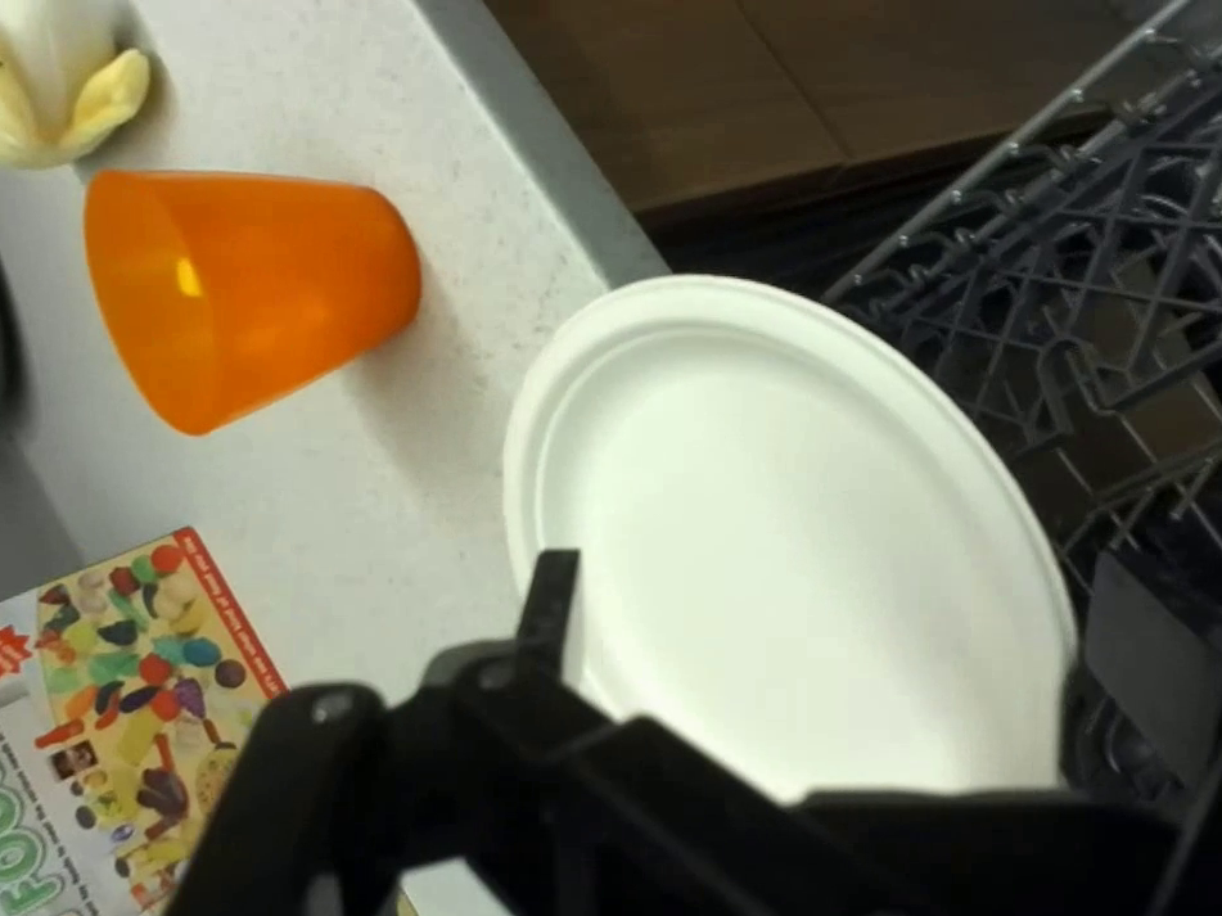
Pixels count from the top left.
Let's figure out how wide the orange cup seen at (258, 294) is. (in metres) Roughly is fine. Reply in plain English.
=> The width of the orange cup seen at (258, 294) is 0.07 m.
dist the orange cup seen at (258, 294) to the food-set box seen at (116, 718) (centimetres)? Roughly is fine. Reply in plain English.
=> The estimated distance from the food-set box seen at (116, 718) to the orange cup seen at (258, 294) is 32 cm.
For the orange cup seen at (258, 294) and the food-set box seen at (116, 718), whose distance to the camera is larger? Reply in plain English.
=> Of the two, the orange cup seen at (258, 294) and the food-set box seen at (116, 718), the farther is the food-set box.
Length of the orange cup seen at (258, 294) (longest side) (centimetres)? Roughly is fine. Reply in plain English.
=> From one end to the other, the orange cup seen at (258, 294) is roughly 10 cm.
